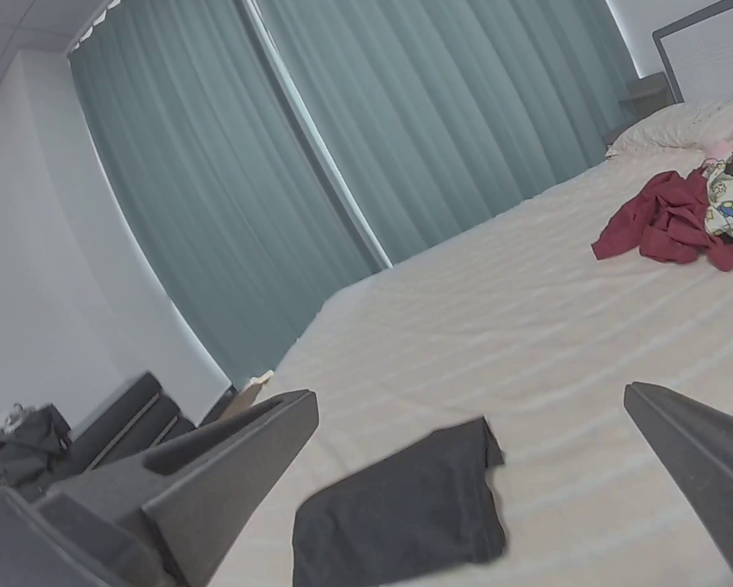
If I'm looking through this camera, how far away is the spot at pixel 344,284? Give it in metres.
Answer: Around 2.108 metres
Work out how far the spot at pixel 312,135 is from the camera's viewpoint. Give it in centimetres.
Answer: Around 173.2 centimetres
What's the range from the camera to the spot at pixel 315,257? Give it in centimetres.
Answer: Around 207.5 centimetres
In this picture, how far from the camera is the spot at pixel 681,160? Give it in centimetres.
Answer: Around 68.4 centimetres
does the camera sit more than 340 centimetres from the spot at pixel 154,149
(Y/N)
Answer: N
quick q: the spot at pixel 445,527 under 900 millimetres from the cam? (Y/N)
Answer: Y
